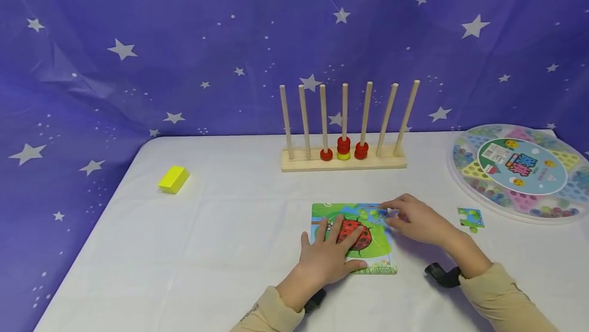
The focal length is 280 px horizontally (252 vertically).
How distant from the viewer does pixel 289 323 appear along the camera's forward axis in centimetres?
35.8

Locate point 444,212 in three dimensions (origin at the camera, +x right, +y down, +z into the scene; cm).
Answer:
(29.0, 10.0, 51.9)

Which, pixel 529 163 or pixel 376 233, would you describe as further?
pixel 529 163

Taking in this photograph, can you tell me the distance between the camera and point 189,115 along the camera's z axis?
2.281 feet

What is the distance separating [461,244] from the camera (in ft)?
1.203

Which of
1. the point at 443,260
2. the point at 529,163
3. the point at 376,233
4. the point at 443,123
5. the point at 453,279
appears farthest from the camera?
the point at 443,123

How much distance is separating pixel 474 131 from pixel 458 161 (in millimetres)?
121

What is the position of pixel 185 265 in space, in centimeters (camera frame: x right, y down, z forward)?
(-18.5, 18.8, 49.2)

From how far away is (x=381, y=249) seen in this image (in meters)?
0.479

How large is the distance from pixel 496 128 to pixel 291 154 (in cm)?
49.8

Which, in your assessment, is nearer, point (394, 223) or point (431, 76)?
point (394, 223)

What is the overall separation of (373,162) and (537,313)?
379 mm

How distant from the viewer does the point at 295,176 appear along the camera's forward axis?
1.983ft

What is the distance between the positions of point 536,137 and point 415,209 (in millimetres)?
441

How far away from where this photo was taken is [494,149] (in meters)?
0.589

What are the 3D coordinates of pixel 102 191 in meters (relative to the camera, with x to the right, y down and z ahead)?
(-0.415, 0.062, 0.646)

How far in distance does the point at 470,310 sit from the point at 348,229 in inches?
9.00

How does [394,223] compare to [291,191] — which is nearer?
[394,223]

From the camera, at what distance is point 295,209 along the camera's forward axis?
55.0 cm

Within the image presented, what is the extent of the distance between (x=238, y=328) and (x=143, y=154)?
20.43 inches

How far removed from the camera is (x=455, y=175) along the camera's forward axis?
1.843 feet

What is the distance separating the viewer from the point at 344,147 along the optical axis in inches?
23.11

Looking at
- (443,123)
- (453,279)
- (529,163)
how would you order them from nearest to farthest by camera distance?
(453,279)
(529,163)
(443,123)
